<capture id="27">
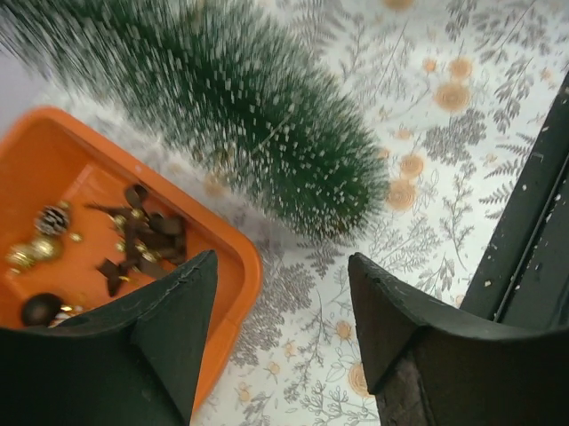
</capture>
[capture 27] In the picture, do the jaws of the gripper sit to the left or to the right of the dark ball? right
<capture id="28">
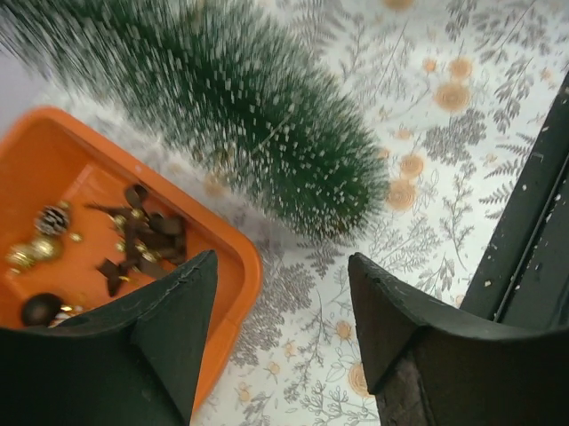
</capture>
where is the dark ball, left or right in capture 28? left
